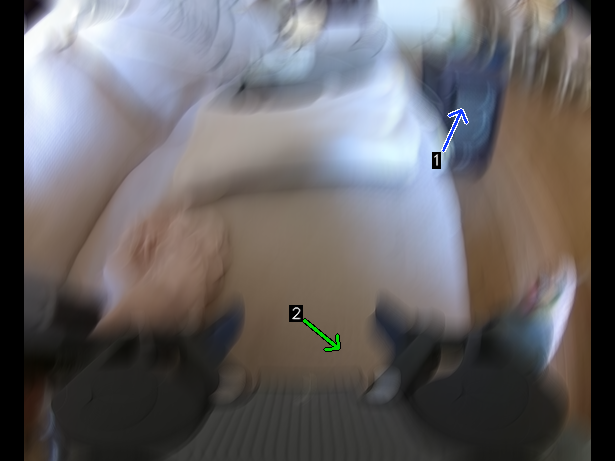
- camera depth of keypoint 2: 22 centimetres
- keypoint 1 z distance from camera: 67 centimetres
